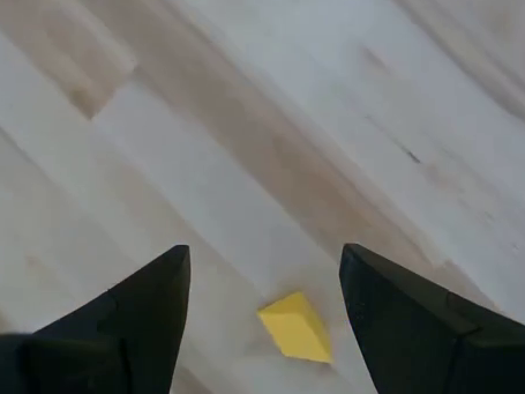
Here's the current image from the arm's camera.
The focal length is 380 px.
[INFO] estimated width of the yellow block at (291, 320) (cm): 2.8
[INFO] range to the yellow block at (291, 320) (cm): 20.0
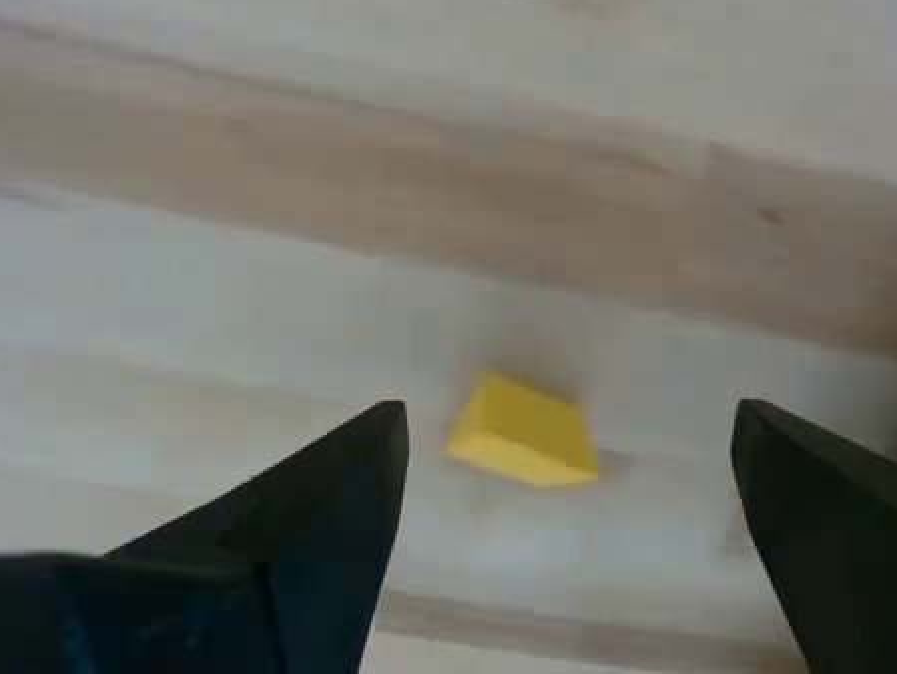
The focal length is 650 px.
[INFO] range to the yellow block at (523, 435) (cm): 17.2
